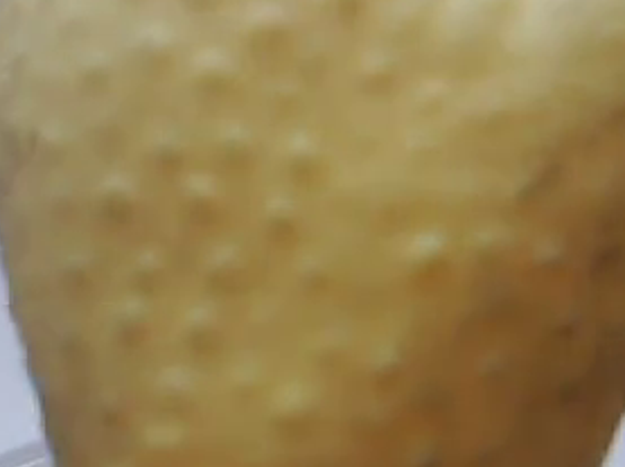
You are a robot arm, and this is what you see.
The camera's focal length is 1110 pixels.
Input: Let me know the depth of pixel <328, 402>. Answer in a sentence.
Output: The camera depth at pixel <328, 402> is 3.0 inches.
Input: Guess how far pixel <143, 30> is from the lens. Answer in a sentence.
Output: From where the picture was taken, pixel <143, 30> is about 3.3 inches away.
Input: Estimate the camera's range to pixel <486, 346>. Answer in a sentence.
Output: The distance from the camera to pixel <486, 346> is 3.1 inches.
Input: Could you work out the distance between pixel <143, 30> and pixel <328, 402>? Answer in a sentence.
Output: The distance of pixel <143, 30> from pixel <328, 402> is about 1.2 inches.
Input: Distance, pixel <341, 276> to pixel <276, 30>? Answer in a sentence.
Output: As the crow flies, pixel <341, 276> to pixel <276, 30> is 0.7 inches.
